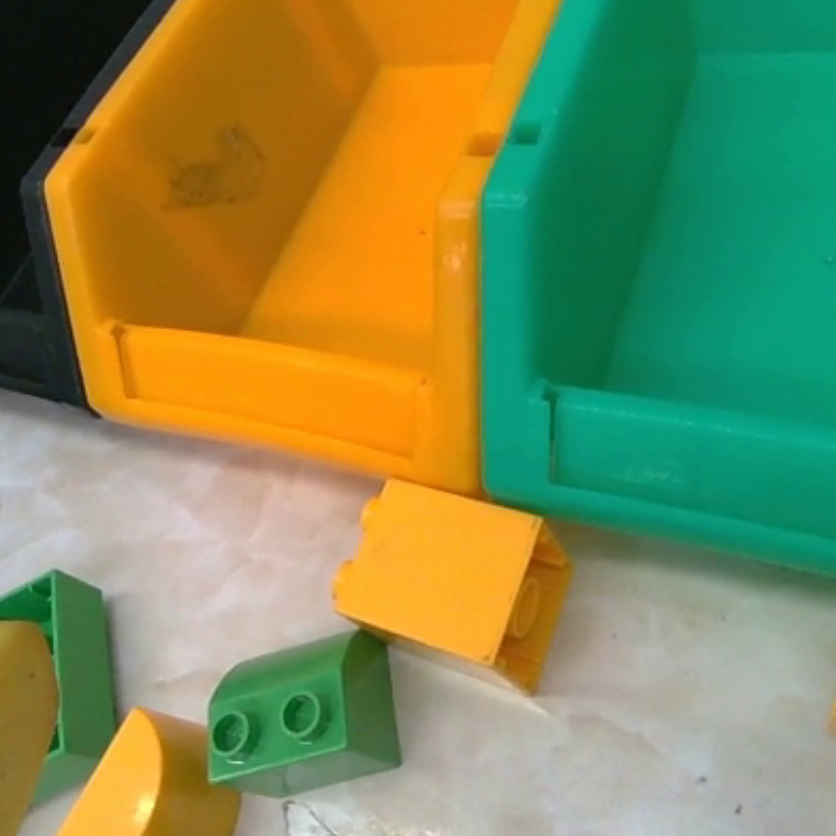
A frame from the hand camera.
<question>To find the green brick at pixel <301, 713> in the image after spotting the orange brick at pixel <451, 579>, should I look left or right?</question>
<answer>Left</answer>
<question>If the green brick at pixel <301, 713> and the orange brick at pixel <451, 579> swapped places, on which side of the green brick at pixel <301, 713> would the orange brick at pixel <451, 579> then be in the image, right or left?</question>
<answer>Left</answer>
